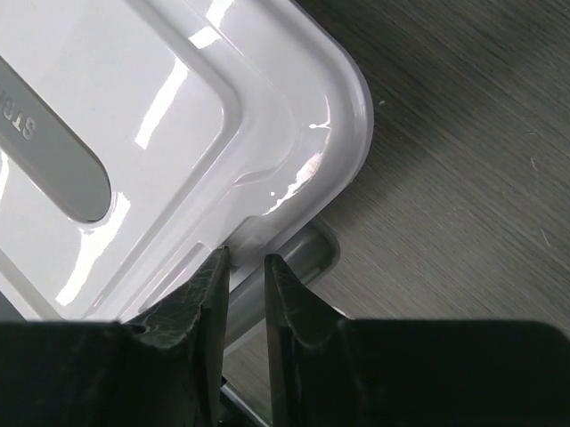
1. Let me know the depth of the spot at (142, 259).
15.8 cm
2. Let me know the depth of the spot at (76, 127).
14.8 cm
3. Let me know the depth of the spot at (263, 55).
12.0 cm
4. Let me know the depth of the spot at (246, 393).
37.9 cm
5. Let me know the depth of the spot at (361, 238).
28.9 cm
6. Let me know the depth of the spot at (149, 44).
12.8 cm
